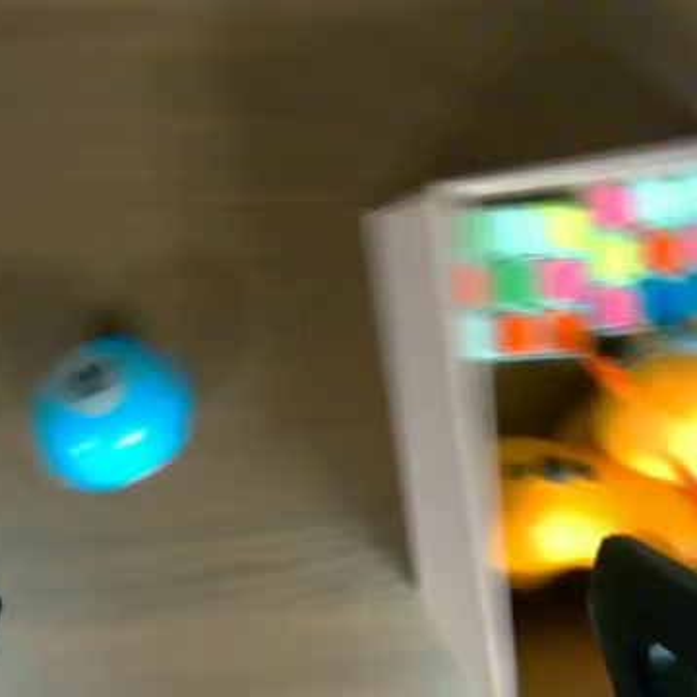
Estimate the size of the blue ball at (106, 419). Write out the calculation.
Physical size ≈ 6.1 cm
Opposite edges: (53, 473), (168, 358)
Size in the image = √((168 - 53)² + (473 - 358)²) = 163 px
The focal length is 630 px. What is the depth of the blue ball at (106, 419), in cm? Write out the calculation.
Depth = focal length · physical size / size in the image = 630 · 6.1 / 163 = 23.6 cm
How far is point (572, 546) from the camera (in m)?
0.238
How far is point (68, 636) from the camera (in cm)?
29.8
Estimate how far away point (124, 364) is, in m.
0.238
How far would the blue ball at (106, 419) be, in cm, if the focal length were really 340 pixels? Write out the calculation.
Depth = focal length · physical size / size in the image = 340 · 6.1 / 163 = 12.7 cm
